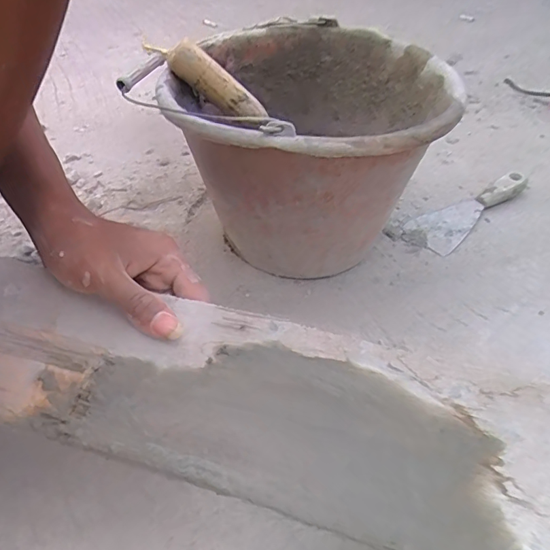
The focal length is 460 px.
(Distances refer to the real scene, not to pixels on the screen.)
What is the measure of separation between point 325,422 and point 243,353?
66 mm

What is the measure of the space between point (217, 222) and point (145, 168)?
0.553 ft

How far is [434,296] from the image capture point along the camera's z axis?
0.510 m

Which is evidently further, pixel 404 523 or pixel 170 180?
pixel 170 180

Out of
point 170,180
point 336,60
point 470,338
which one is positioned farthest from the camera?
point 170,180

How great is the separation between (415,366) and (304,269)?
0.761ft

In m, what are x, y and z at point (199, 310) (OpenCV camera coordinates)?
(-0.051, 0.024, 0.310)

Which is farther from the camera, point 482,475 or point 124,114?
point 124,114

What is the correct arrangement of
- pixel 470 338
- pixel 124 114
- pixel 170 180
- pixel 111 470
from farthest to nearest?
pixel 124 114, pixel 170 180, pixel 470 338, pixel 111 470

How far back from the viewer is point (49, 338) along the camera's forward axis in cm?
29.7

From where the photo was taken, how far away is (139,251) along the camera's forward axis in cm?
30.8

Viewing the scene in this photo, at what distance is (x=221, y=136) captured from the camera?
0.380 m

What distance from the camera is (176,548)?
0.332 metres

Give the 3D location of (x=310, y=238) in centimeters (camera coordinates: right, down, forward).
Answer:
(3.5, -3.6, 46.3)

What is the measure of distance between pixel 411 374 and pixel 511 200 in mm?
433

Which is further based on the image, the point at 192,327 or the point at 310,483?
the point at 192,327

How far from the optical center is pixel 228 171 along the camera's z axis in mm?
423

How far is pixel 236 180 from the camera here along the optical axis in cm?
42.6

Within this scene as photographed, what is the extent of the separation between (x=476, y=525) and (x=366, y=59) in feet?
1.508

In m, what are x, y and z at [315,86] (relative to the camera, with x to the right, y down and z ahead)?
(0.048, -0.226, 0.556)

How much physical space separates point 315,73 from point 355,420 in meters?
0.421

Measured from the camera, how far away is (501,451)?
0.272 meters

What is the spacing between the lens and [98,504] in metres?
0.353
